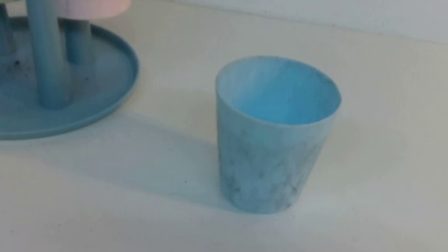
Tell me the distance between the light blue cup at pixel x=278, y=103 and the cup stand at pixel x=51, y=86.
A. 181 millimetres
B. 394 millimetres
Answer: A.
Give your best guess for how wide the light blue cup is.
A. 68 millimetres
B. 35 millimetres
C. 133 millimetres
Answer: A.
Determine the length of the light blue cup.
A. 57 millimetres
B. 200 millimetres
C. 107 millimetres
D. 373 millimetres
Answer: C.
